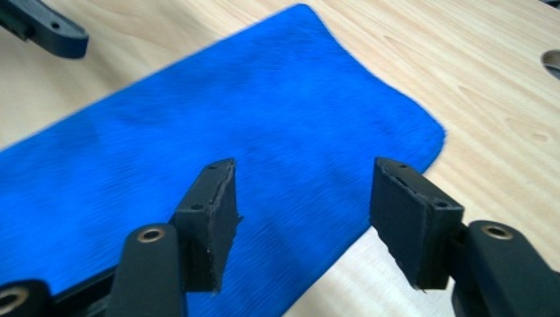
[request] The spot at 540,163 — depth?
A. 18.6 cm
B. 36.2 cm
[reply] A. 18.6 cm
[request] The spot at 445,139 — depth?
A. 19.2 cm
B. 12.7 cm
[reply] A. 19.2 cm
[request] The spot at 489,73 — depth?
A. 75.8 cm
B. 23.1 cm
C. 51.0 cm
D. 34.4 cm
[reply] B. 23.1 cm
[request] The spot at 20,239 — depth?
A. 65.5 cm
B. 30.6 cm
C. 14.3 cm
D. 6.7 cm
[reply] C. 14.3 cm
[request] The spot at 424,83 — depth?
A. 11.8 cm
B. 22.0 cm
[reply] B. 22.0 cm
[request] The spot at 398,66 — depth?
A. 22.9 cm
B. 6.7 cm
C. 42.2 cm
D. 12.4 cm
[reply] A. 22.9 cm
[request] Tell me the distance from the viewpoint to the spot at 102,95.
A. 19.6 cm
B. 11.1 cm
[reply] A. 19.6 cm
